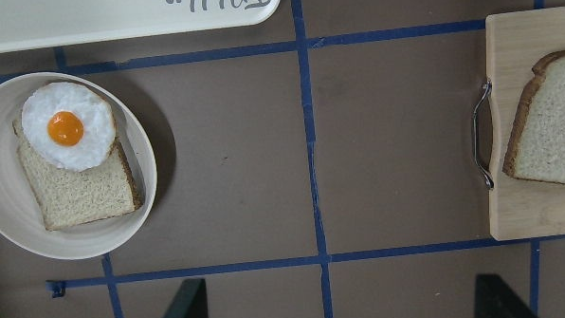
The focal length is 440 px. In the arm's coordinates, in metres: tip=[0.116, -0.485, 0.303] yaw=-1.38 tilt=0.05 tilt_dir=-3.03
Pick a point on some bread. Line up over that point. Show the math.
Bread: at (556, 145)
Where the gripper would land: (318, 134)
Offset right in the picture ≈ 0.239 m
Offset up in the picture ≈ -0.014 m
Picture right, in the arm's axes = (cos(yaw), sin(yaw)) = (cos(-1.38), sin(-1.38)) = (0.190, -0.982)
Picture up, in the arm's axes = (-sin(yaw), cos(yaw)) = (0.982, 0.190)
Move = offset right × picture right + offset up × picture up = 0.239 × (0.190, -0.982) + (-0.014) × (0.982, 0.190) = (0.032, -0.237) m
New position = tip + move = (0.116, -0.485) + (0.032, -0.237) = (0.148, -0.722) m
Distance to move = √(0.032² + (-0.237)²) = 0.239 m
Lined up before moving (within 0.02 m)? 0.239 ≥ 0.02, so no
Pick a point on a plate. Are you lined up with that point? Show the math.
Plate: at (89, 240)
Where the gripper would land: (318, 134)
Offset right in the picture ≈ -0.249 m
Offset up in the picture ≈ -0.109 m
Picture right, in the arm's axes = (cos(yaw), sin(yaw)) = (cos(-1.38), sin(-1.38)) = (0.190, -0.982)
Picture up, in the arm's axes = (-sin(yaw), cos(yaw)) = (0.982, 0.190)
Move = offset right × picture right + offset up × picture up = -0.249 × (0.190, -0.982) + (-0.109) × (0.982, 0.190) = (-0.154, 0.224) m
New position = tip + move = (0.116, -0.485) + (-0.154, 0.224) = (-0.038, -0.261) m
Distance to move = √((-0.154)² + 0.224²) = 0.272 m
Lined up (within 0.02 m)? 0.272 ≥ 0.02, so no
